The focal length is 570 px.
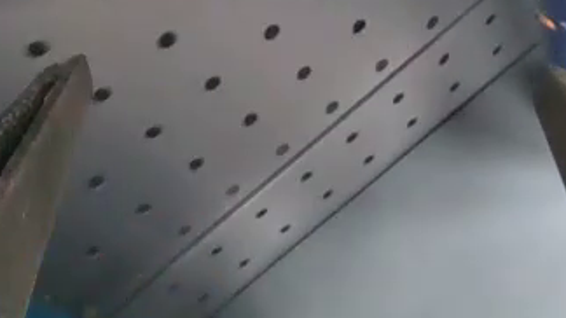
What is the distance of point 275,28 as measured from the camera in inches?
7.30

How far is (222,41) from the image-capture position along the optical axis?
0.576 feet

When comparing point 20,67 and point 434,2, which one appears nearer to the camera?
point 20,67

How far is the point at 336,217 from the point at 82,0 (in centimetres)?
16.1

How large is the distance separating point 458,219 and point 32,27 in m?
0.182

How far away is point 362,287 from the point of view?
0.823ft

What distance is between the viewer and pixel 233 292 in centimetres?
27.8

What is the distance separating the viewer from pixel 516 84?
0.851 ft

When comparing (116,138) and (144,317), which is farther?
(144,317)

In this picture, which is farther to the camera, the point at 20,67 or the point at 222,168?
the point at 222,168

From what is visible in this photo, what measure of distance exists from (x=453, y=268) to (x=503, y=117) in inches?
2.78

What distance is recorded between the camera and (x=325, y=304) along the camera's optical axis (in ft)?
0.834

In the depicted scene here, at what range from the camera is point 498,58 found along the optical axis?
0.256 meters

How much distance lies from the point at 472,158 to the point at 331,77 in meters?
0.084

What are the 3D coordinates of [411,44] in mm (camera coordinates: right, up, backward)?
(50, 45, -223)

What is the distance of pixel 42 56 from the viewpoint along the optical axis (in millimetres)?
148

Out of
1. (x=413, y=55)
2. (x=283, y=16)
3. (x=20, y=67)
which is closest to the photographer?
(x=20, y=67)

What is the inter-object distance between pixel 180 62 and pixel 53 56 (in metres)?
0.039

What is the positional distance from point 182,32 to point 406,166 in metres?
0.138

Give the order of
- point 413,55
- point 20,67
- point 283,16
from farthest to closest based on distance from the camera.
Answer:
point 413,55 → point 283,16 → point 20,67

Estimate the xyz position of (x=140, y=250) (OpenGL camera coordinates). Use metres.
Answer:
(-0.057, -0.036, -0.227)

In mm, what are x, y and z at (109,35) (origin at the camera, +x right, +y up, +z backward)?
(-48, 34, -153)

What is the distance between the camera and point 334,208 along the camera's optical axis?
0.874 ft
